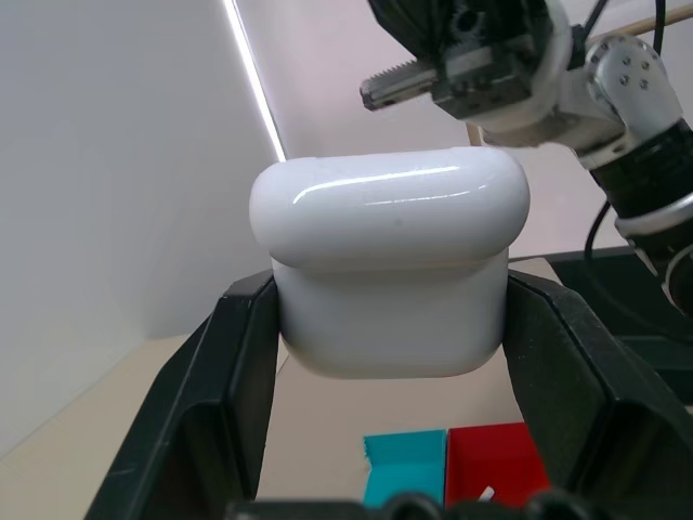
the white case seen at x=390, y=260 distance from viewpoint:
7.8 centimeters
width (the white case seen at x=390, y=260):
4.8 centimeters
